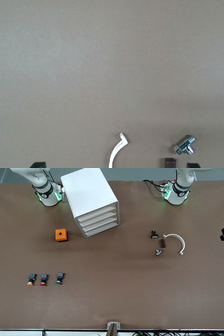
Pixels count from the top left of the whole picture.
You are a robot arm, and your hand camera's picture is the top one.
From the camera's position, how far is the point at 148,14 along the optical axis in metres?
0.60

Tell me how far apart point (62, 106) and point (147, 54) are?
25.7cm

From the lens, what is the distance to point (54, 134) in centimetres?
62.6

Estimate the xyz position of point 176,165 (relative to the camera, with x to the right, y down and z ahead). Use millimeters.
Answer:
(172, 216, 614)

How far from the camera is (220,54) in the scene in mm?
598

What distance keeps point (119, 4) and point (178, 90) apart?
0.879 feet

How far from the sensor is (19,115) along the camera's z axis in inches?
24.76

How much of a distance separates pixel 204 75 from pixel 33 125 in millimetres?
464

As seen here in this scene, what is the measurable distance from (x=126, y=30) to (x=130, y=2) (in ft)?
0.24

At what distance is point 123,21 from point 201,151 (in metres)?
0.40

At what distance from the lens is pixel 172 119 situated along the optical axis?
610mm

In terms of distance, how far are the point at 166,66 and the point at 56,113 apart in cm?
30.9

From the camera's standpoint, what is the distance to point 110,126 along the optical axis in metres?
0.62

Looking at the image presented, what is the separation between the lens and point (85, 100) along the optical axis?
619mm

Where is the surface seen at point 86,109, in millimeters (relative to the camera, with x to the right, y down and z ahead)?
(-64, 66, 620)

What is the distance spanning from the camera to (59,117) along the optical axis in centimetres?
62.4

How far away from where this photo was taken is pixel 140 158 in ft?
2.03

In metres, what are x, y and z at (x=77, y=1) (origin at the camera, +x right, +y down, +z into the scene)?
(-0.086, -0.209, 0.611)
